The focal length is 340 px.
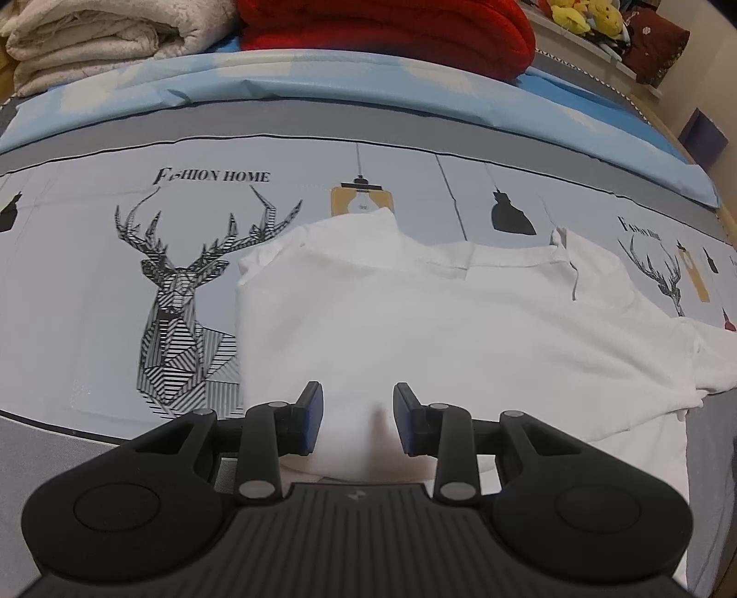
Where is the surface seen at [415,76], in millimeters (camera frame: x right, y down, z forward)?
(85, -362, 439)

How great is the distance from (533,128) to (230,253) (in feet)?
1.61

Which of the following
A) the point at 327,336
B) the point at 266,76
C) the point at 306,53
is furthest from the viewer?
the point at 306,53

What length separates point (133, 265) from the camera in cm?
24.2

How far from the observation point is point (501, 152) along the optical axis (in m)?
0.41

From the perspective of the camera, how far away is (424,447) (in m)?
0.10

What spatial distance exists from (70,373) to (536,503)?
0.29m

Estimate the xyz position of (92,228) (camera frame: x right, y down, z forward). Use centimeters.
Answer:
(-26.0, -7.8, 25.0)

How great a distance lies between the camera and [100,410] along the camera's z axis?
7.27 inches

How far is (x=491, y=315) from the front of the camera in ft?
0.87

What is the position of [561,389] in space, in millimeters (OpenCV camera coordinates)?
(155, 63, 227)

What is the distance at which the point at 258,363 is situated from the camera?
0.21 meters

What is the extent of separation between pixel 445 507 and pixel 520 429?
41 millimetres

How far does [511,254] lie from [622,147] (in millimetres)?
532

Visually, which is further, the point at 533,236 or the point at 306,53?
the point at 306,53

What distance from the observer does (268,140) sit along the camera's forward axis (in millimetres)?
338

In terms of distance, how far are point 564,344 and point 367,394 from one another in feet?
0.60

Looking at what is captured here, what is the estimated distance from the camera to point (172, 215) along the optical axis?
10.66 inches

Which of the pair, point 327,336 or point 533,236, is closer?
point 327,336

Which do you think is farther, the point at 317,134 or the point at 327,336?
the point at 317,134

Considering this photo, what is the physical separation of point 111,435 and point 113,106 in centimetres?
45.3

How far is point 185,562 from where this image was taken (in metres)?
0.04

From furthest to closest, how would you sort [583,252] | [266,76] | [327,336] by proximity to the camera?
[266,76] → [583,252] → [327,336]
